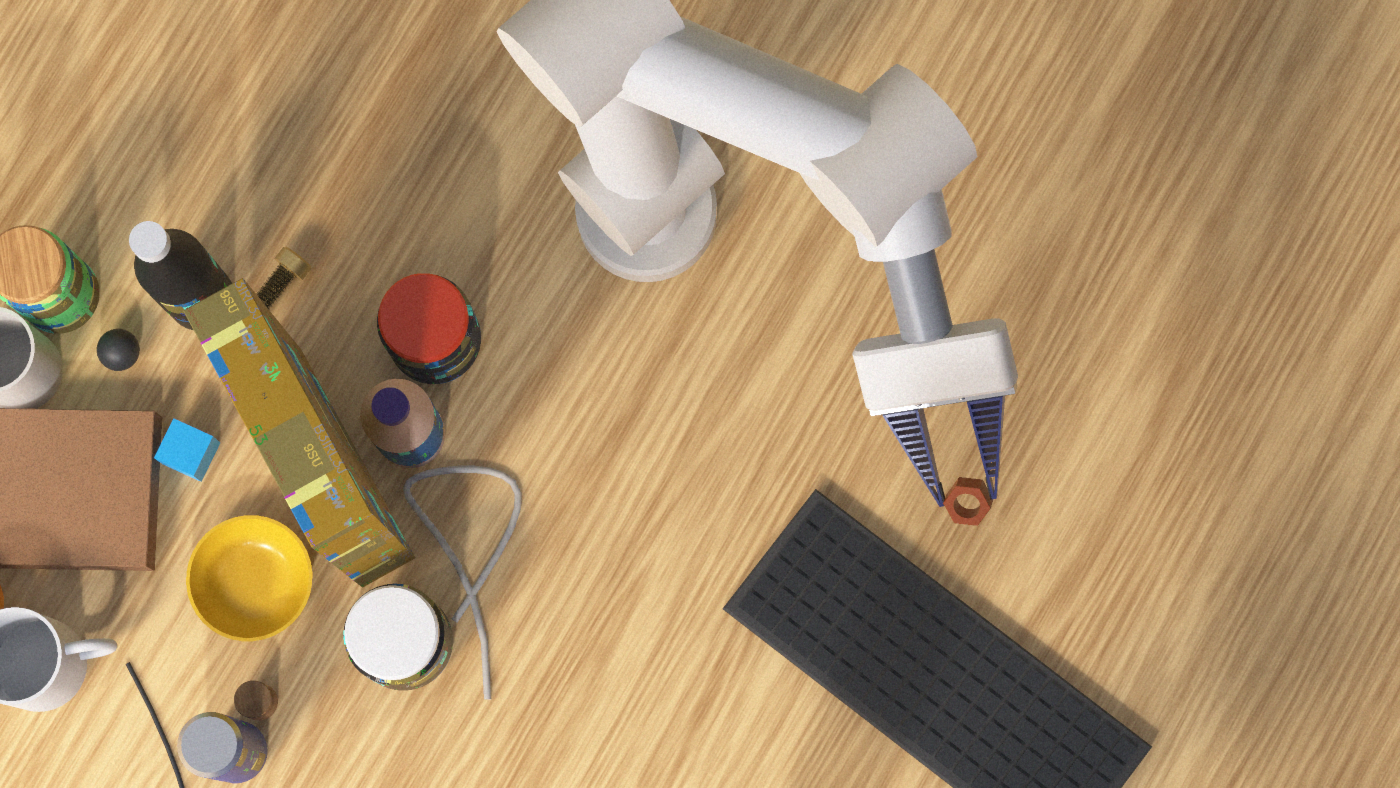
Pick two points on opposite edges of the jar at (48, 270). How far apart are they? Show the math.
True span ≈ 6.9 cm
Edge pixels: (16, 311), (68, 247)
Apparent span = √((68 − 16)² + (311 − 247)²) = 82 px
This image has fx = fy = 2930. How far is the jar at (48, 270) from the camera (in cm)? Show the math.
Distance = focal length × true span ÷ apparent span = 2930 × 6.9 ÷ 82 = 246.5 cm
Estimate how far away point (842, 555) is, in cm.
249.6
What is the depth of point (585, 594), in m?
2.510
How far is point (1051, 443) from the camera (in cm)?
252.6
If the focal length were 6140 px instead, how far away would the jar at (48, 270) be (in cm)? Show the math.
Distance = focal length × true span ÷ apparent span = 6140 × 6.9 ÷ 82 = 516.7 cm
